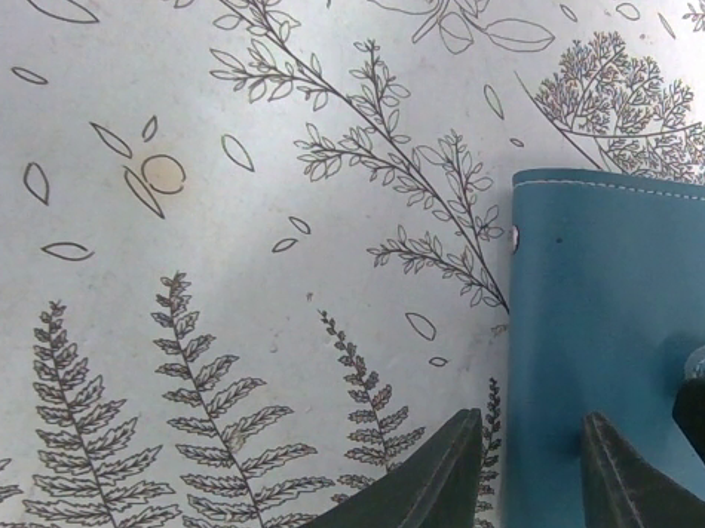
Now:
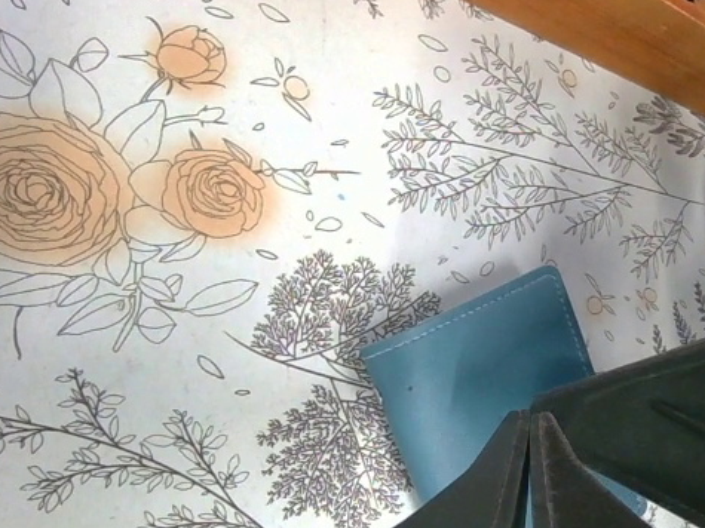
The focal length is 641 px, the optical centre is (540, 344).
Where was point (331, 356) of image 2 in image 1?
[604, 146]
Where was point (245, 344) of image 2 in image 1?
[530, 94]
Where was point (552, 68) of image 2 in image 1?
out of view
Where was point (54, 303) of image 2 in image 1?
out of view
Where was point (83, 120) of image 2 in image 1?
out of view
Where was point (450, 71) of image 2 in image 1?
out of view
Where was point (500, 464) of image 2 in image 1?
on the gripper
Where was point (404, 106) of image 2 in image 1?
out of view
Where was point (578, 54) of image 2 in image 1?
out of view
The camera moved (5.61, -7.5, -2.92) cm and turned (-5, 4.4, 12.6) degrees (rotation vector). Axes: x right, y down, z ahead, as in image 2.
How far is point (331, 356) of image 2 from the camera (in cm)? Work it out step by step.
In image 1: (604, 146)
Lens distortion: small
Without the rotation = (604, 146) rotated by (5, -4.4, -12.6) degrees = (504, 80)
Parallax in y = 80 - 356 = -276 px
Pixels from centre = 80 - 344 = -264 px
Depth = (focal length * move down - pixels from centre * move ahead) / parallax = (641 * (-7.5) - (-264) * (-2.92)) / (-276) = (-4807.5 - 770.88) / (-276) = -5578.38 / (-276) = 20.2 cm
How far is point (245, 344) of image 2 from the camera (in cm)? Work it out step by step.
In image 1: (530, 94)
Lens distortion: small
Without the rotation = (530, 94) rotated by (5, -4.4, -12.6) degrees = (416, 40)
Parallax in y = 40 - 344 = -304 px
Pixels from centre = 40 - 344 = -304 px
Depth = (focal length * move down - pixels from centre * move ahead) / parallax = (641 * (-7.5) - (-304) * (-2.92)) / (-304) = (-4807.5 - 887.68) / (-304) = -5695.18 / (-304) = 18.7 cm
